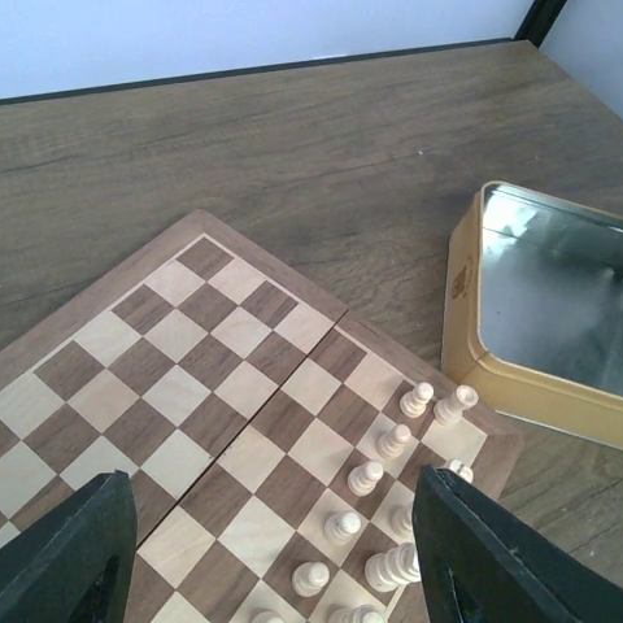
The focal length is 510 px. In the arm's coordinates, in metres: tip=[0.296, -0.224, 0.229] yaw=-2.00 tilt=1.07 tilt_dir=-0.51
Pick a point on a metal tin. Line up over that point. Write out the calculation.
Metal tin: pixel (562, 323)
Spot straight below the gripper: (218, 611)
Gap right in the picture ~ 0.273 m
Gap up in the picture ~ 0.212 m
Picture right, in the arm's axes = (cos(yaw), sin(yaw)) = (cos(-2.00), sin(-2.00)) = (-0.416, -0.909)
Picture up, in the arm's axes = (-sin(yaw), cos(yaw)) = (0.909, -0.416)
Move = gap right * picture right + gap up * picture up = 0.273 * (-0.416, -0.909) + 0.212 * (0.909, -0.416) = (0.079, -0.336) m
Target = tip + move = (0.296, -0.224) + (0.079, -0.336) = (0.375, -0.560) m
Length of the move = sqrt(0.079**2 + (-0.336)**2) = 0.345 m
Lined up to begin with (within 0.02 m)? 0.345 >= 0.02, so no
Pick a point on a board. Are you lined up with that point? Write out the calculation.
Board: pixel (203, 373)
Spot straight below the gripper: (218, 611)
Gap right in the picture ~ -0.017 m
Gap up in the picture ~ 0.131 m
Picture right, in the arm's axes = (cos(yaw), sin(yaw)) = (cos(-2.00), sin(-2.00)) = (-0.416, -0.909)
Picture up, in the arm's axes = (-sin(yaw), cos(yaw)) = (0.909, -0.416)
Move = gap right * picture right + gap up * picture up = -0.017 * (-0.416, -0.909) + 0.131 * (0.909, -0.416) = (0.126, -0.039) m
Target = tip + move = (0.296, -0.224) + (0.126, -0.039) = (0.422, -0.263) m
Length of the move = sqrt(0.126**2 + (-0.039)**2) = 0.132 m
Lined up (within 0.02 m)? 0.132 >= 0.02, so no
